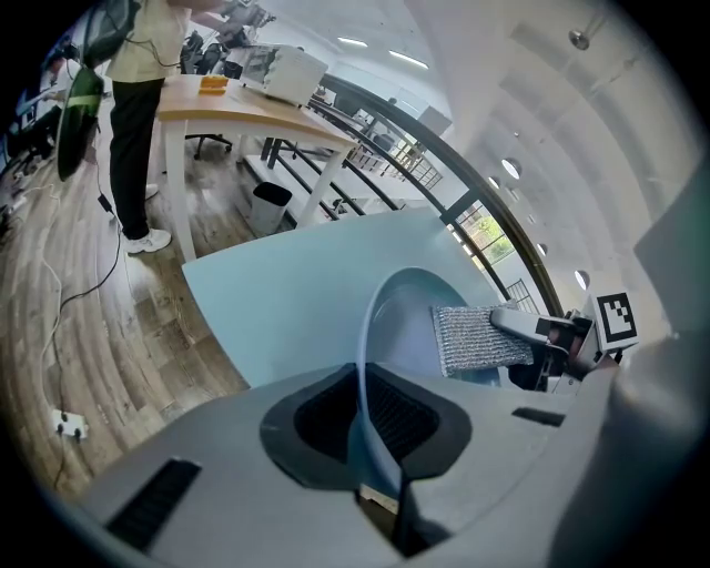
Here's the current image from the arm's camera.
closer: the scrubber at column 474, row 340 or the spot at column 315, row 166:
The scrubber at column 474, row 340.
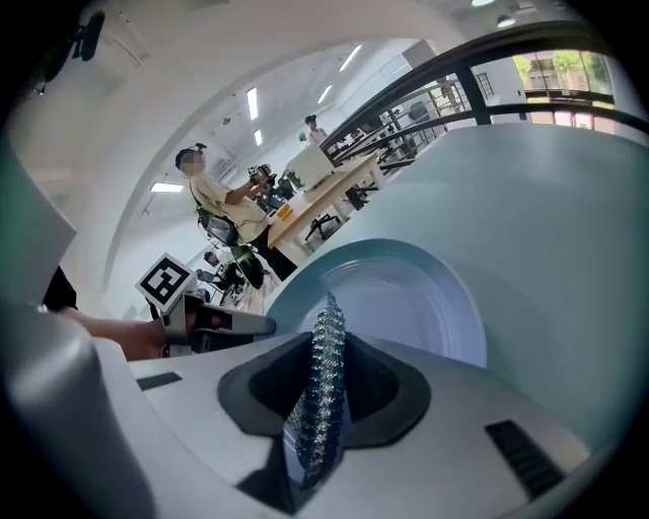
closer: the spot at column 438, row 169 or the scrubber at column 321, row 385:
The scrubber at column 321, row 385.
